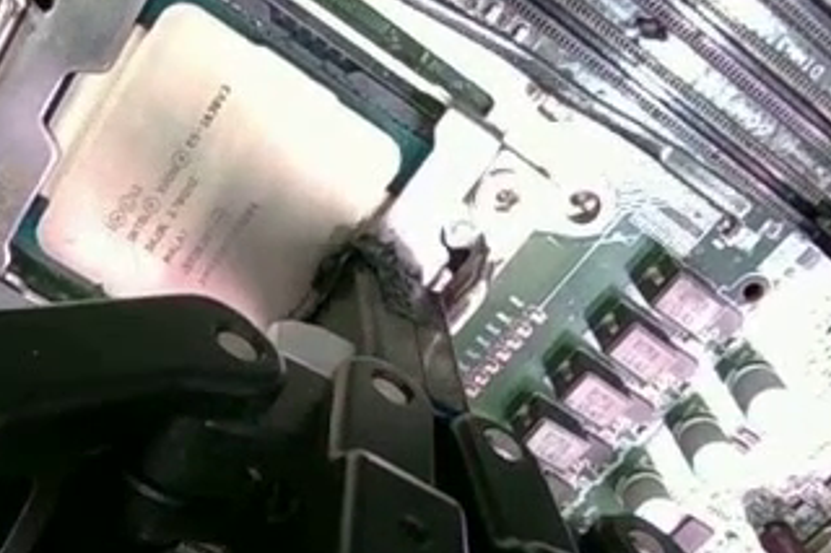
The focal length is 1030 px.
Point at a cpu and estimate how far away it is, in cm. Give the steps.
Location: (219, 159)
Endpoints: (77, 98), (321, 256)
Span in pixels = sqrt((321 - 77)**2 + (256 - 98)**2) = 291 px
True span ~ 4.1 cm
Depth = focal length * true span / span in pixels = 1030 * 4.1 / 291 = 14.5 cm
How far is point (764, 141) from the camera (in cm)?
14.9
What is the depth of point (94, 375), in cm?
9.8
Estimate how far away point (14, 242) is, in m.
0.15
